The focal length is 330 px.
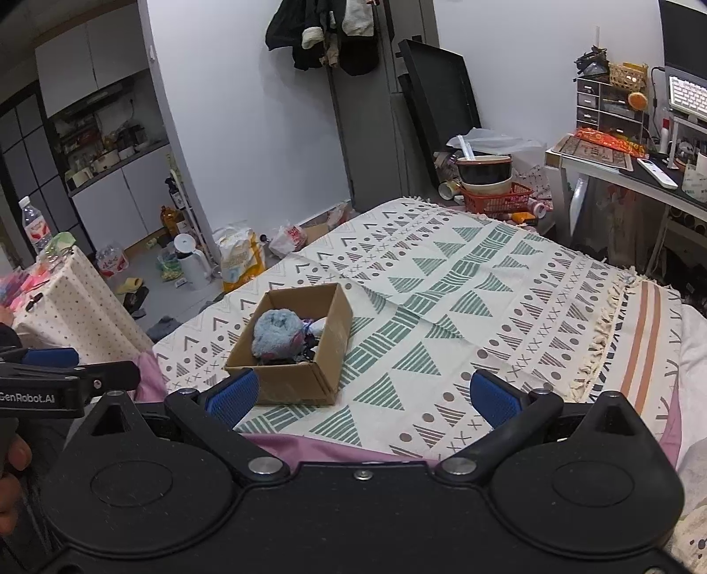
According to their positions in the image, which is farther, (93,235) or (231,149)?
(93,235)

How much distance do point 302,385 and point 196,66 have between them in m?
1.490

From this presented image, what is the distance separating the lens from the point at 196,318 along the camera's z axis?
716 millimetres

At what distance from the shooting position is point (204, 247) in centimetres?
170.4

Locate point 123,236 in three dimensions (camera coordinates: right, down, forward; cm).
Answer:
(-191.9, -43.5, 210.0)

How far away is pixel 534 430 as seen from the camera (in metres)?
0.068

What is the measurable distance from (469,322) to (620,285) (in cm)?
35.9

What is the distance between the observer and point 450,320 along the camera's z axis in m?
0.557

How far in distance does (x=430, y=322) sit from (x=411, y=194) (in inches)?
48.53

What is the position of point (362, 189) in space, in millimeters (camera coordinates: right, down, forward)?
(-6, -613, 1935)

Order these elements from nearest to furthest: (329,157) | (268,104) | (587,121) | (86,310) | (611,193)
(86,310), (587,121), (611,193), (268,104), (329,157)

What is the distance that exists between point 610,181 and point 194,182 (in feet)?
5.219

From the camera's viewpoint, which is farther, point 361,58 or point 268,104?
point 268,104

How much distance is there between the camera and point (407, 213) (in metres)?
0.919

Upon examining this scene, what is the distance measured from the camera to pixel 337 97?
5.374ft

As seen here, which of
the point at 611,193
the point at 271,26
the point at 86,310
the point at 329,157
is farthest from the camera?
the point at 329,157

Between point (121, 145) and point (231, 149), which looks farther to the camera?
point (121, 145)

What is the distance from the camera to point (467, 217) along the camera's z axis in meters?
0.843

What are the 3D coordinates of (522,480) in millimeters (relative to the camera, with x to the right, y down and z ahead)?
(29, 35, 48)

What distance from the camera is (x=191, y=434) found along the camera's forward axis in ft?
0.214

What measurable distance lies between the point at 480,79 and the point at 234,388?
1.319 m

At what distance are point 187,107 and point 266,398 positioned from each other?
138.3 centimetres

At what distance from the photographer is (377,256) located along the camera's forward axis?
783mm
